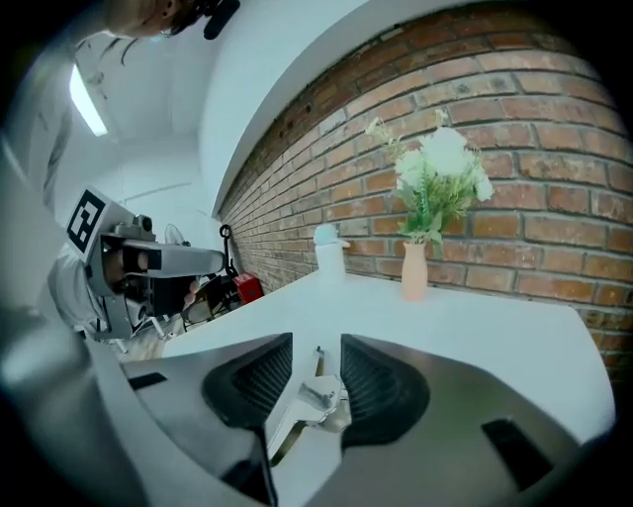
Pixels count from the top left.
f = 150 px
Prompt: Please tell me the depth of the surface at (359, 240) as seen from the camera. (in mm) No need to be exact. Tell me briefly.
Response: The range from the camera to the surface at (359, 240) is 443 millimeters.

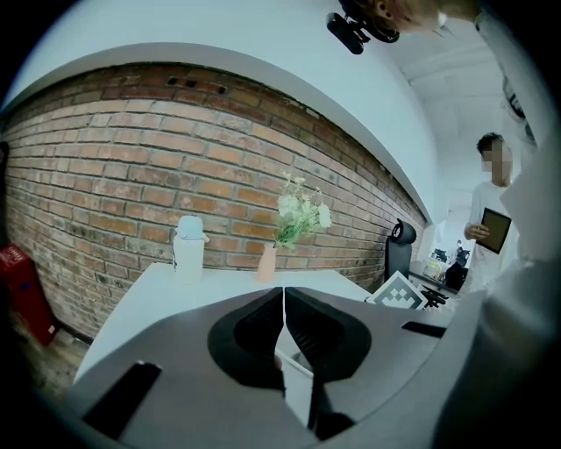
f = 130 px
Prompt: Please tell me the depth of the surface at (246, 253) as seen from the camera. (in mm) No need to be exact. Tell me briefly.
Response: The range from the camera to the surface at (246, 253) is 460 millimeters.

